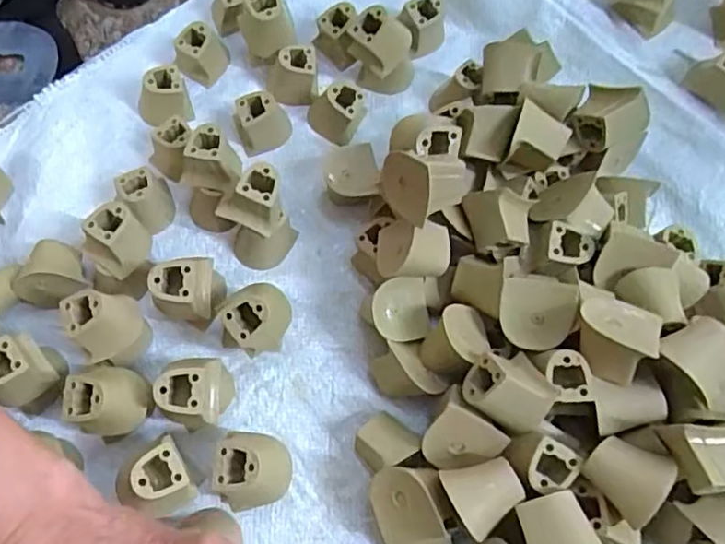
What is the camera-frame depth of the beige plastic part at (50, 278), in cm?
45.3
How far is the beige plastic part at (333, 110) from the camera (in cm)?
49.8
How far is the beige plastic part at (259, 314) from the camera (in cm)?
42.5
